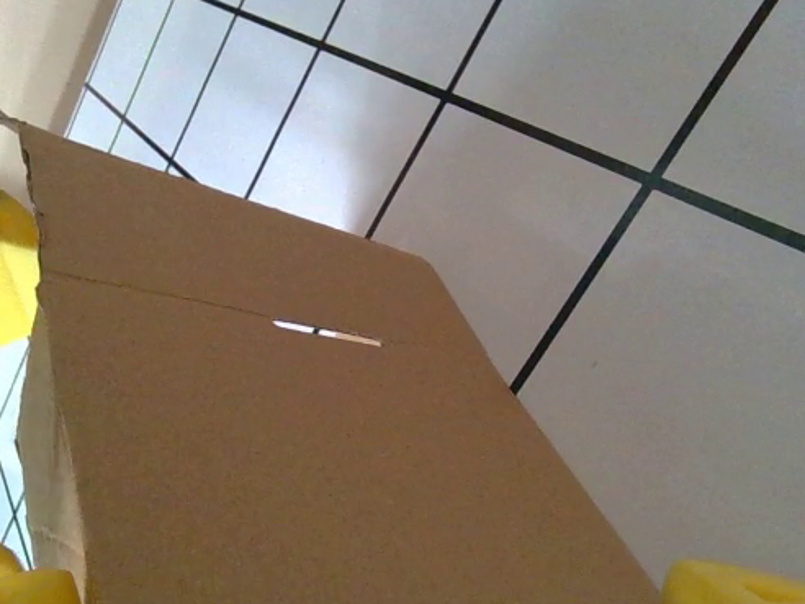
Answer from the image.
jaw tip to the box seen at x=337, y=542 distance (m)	0.03
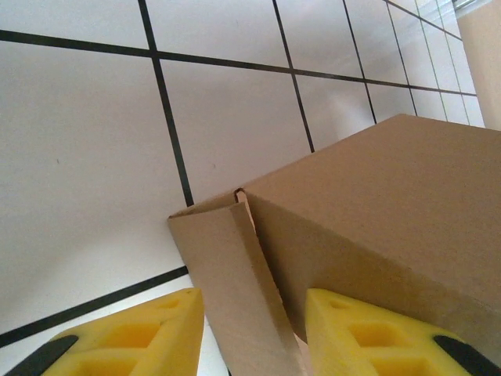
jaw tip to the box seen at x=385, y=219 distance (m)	0.05
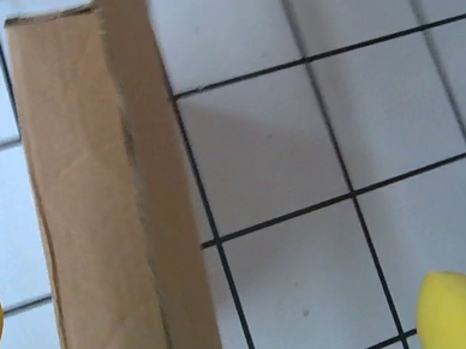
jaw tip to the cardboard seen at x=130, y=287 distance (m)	0.07
